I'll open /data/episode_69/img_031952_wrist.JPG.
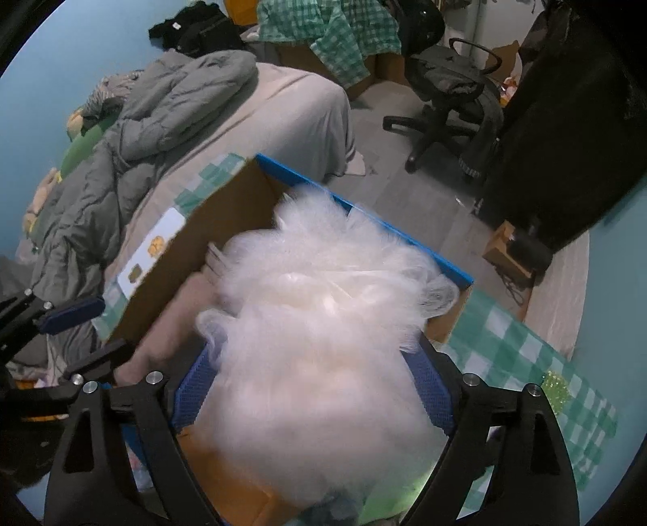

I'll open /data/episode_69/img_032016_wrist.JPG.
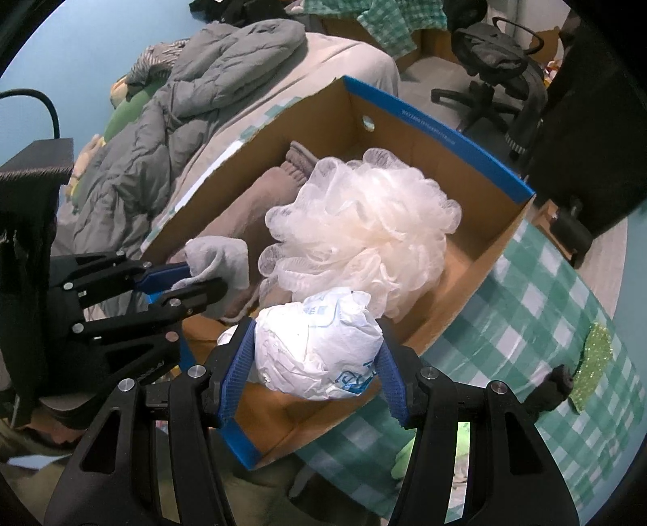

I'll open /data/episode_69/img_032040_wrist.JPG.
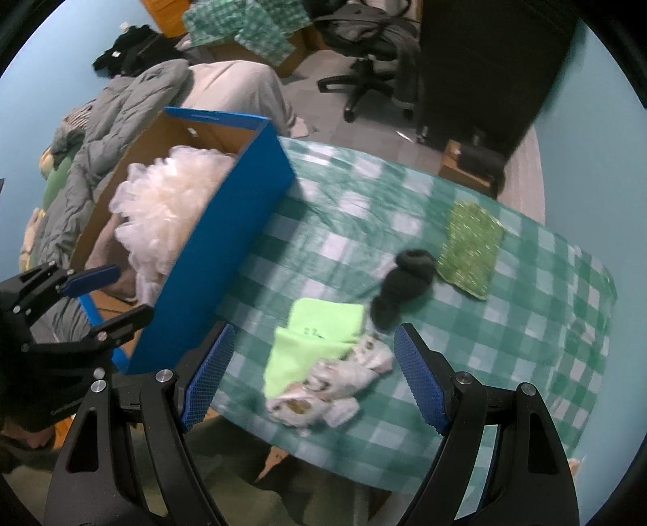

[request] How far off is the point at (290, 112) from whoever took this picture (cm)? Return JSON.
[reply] {"answer_cm": 119.8}
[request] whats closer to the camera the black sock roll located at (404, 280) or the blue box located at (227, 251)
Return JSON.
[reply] {"answer": "black sock roll"}
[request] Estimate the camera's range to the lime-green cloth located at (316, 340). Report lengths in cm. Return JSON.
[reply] {"answer_cm": 25.7}
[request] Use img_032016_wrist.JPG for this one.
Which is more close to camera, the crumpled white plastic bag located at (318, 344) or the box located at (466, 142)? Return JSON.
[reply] {"answer": "crumpled white plastic bag"}
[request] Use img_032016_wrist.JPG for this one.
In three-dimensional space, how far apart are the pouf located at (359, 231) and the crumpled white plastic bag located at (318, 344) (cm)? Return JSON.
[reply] {"answer_cm": 8.4}
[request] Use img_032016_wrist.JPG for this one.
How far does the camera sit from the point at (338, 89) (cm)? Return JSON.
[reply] {"answer_cm": 22.9}
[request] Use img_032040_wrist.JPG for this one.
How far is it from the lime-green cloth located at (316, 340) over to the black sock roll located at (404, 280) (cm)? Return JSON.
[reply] {"answer_cm": 11.2}
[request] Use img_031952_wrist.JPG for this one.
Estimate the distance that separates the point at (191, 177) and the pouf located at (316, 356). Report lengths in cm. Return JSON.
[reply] {"answer_cm": 81.7}
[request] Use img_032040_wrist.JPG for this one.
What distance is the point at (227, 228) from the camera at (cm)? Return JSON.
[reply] {"answer_cm": 25.1}
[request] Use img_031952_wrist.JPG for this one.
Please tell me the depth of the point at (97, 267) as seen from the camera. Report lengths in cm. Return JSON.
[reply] {"answer_cm": 60.0}
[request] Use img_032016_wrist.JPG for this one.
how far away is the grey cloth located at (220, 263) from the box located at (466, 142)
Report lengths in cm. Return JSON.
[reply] {"answer_cm": 21.5}
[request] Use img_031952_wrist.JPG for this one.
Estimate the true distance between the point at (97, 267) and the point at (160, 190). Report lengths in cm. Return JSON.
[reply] {"answer_cm": 35.0}
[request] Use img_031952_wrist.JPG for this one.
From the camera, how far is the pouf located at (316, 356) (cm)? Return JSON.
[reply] {"answer_cm": 9.7}
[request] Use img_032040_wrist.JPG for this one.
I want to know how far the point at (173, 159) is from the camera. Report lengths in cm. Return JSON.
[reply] {"answer_cm": 23.6}
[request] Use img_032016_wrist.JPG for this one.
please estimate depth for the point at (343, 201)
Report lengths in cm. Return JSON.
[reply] {"answer_cm": 15.2}
